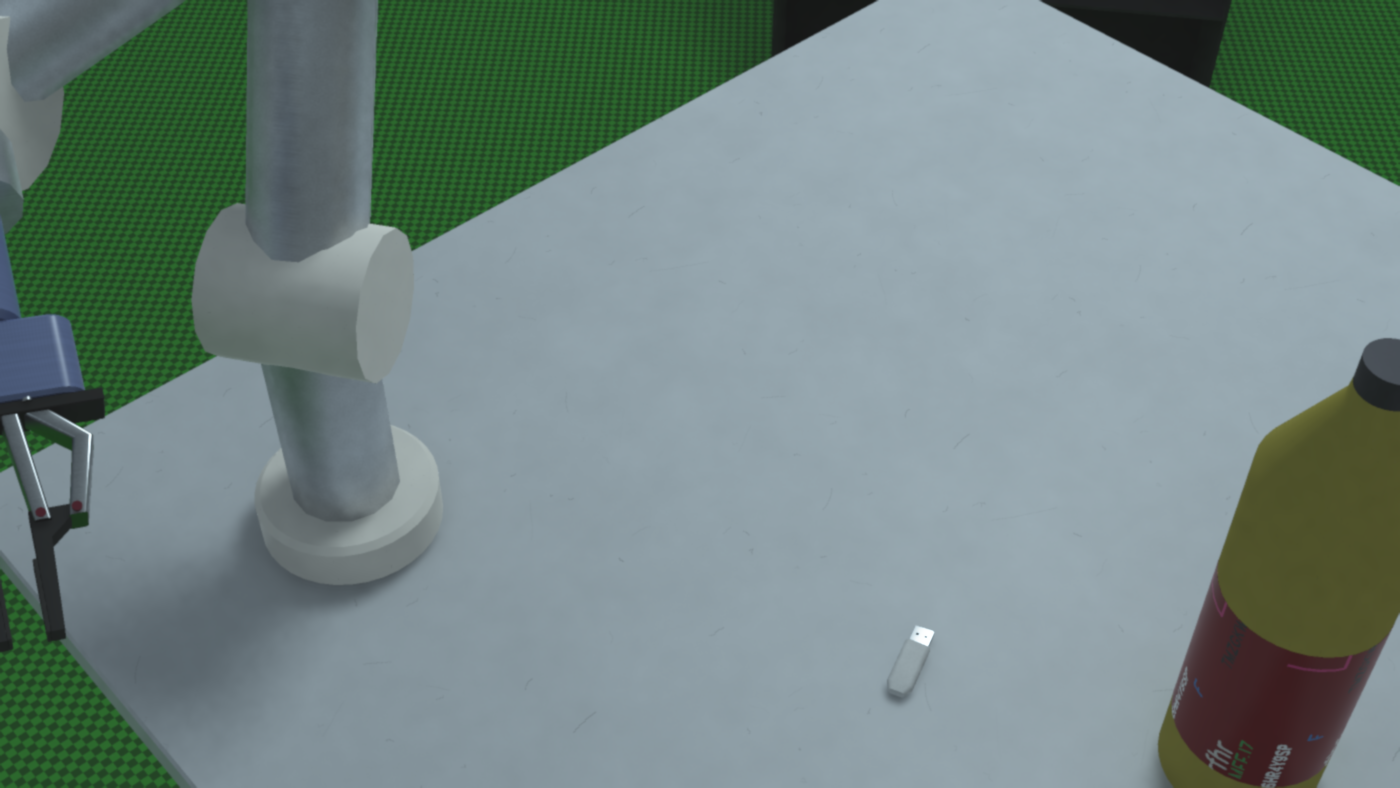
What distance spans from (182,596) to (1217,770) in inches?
24.05

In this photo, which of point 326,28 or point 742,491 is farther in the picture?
point 742,491

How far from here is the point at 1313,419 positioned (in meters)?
0.785

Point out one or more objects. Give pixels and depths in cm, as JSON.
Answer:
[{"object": "USB stick", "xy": [910, 662], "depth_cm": 100.6}]

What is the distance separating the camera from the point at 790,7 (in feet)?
9.897

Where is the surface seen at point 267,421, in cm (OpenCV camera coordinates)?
(-29.0, 1.8, 115.3)

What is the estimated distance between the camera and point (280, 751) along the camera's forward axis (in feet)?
3.182

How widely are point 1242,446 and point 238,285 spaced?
2.143ft

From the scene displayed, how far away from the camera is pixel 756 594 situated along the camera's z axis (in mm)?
1051

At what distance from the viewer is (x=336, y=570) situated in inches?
40.93

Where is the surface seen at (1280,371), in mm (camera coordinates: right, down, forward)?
(403, -16, 1192)

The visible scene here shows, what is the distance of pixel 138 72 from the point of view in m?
3.076

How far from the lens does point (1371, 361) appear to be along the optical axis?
29.52 inches

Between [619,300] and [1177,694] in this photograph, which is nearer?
[1177,694]

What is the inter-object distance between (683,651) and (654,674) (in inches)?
0.93

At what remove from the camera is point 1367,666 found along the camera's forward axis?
33.40 inches

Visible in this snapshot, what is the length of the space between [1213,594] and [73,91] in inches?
103.82
